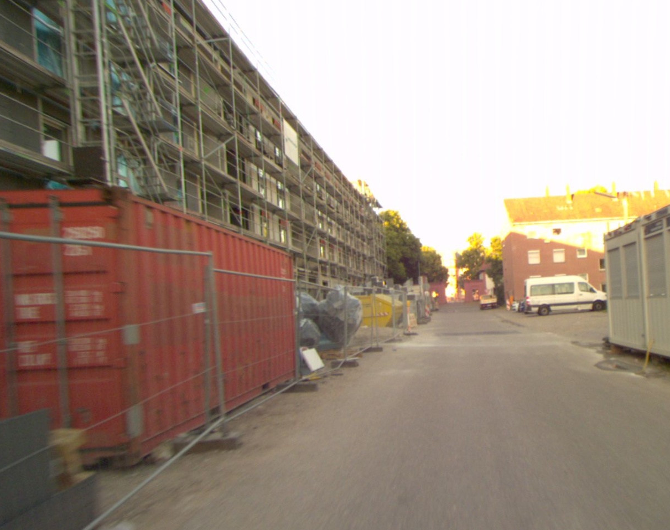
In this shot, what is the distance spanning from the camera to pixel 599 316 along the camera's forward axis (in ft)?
84.5

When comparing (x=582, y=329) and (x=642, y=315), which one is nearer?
(x=642, y=315)

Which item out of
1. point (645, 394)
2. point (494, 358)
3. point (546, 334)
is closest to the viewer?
point (645, 394)

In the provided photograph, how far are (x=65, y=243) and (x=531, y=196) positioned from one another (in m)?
58.2

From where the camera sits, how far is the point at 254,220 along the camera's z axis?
27.3 metres

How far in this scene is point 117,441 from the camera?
504 centimetres

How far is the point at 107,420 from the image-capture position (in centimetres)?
512

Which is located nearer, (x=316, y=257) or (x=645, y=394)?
(x=645, y=394)

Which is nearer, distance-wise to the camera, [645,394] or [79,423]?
[79,423]

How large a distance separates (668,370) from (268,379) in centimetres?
774

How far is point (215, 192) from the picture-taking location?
23.7 m

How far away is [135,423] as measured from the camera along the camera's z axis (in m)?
5.35

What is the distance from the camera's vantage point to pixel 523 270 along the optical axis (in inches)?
2059

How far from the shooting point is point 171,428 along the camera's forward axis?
5.97 meters

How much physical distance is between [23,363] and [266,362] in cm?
425

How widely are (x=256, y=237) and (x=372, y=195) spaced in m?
40.5

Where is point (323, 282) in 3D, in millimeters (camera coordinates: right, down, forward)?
(-430, 1396, 39407)

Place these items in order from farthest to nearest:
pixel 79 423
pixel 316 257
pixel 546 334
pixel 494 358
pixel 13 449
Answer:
pixel 316 257
pixel 546 334
pixel 494 358
pixel 79 423
pixel 13 449

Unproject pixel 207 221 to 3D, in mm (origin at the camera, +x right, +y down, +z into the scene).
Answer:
(-4197, -1444, 19527)

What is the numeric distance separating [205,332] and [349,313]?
25.9 ft

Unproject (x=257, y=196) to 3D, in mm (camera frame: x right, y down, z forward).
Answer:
(-3133, -3005, 24477)

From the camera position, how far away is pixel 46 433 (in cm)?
520

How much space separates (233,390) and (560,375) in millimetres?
6371
